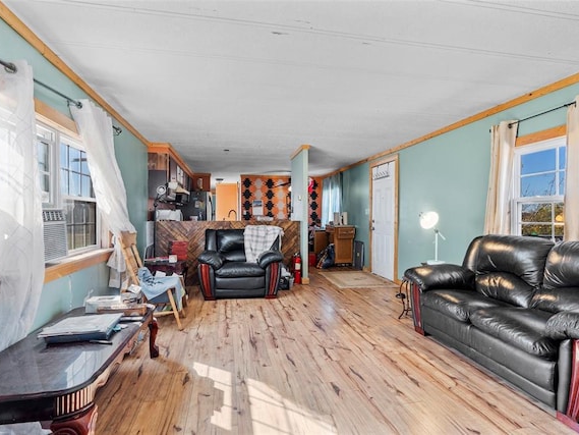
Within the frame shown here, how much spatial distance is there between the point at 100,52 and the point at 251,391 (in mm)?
2691

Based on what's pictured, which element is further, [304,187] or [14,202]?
[304,187]

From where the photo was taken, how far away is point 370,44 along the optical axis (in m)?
2.17

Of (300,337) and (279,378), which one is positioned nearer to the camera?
(279,378)

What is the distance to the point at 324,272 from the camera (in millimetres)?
6638

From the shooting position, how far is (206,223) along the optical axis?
5.53 metres

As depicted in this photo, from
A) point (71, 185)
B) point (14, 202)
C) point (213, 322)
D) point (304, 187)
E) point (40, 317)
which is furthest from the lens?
point (304, 187)

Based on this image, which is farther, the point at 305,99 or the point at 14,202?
the point at 305,99

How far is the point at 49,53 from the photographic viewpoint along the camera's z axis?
7.32 feet

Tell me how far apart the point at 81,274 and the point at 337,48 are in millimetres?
2856

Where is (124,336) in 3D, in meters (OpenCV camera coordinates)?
(-1.01, 0.73, 1.86)

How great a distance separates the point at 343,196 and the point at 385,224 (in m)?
2.35

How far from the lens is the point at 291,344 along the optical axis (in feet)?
9.37

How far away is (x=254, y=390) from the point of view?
6.90 feet

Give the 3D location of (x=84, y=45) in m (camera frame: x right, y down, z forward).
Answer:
(-1.46, -1.23, 2.17)

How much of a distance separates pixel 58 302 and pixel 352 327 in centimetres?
271

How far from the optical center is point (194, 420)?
179cm

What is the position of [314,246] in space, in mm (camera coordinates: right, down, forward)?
(655, 733, 7887)

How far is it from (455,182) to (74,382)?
171 inches

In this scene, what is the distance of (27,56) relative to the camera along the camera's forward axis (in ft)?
6.66

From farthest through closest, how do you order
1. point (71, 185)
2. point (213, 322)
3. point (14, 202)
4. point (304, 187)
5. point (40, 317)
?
point (304, 187) → point (213, 322) → point (71, 185) → point (40, 317) → point (14, 202)

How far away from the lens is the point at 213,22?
1.92 metres

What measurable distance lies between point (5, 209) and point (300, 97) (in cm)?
257
